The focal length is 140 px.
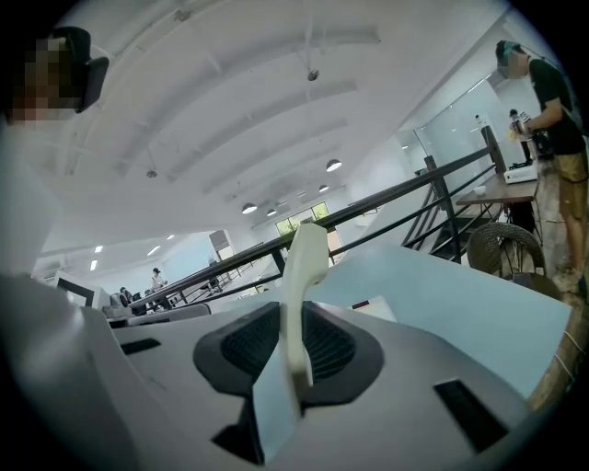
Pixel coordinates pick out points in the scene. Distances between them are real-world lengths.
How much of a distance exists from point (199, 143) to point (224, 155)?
846 mm

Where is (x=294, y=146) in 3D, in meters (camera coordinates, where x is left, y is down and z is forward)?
(0.017, -2.915, 4.224)

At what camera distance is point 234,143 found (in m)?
3.184

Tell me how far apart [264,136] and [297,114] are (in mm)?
1092

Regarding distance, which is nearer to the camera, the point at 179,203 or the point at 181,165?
the point at 181,165

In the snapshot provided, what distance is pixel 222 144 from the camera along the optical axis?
304.4cm

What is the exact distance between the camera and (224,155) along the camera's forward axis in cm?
343.7

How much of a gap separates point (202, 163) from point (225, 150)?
29.04 inches

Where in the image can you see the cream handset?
(305,261)

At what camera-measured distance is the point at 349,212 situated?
2.702 ft

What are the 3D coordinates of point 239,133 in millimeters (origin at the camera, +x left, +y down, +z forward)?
(1388, -2528, 2947)

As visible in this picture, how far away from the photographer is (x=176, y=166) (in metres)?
2.803

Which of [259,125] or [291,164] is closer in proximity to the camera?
[259,125]

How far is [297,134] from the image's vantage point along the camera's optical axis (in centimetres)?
378.6

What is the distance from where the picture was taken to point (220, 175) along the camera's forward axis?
4093 mm

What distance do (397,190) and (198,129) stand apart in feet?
12.238

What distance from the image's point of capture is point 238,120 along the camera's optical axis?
8.461 feet
